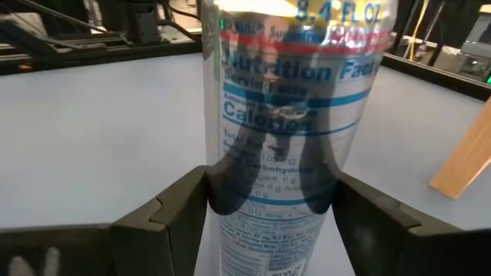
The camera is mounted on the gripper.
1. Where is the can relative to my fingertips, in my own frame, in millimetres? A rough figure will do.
right by 1 mm, then up by 55 mm, then back by 32 mm
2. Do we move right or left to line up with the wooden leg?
right
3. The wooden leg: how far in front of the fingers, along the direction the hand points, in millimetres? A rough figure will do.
67 mm
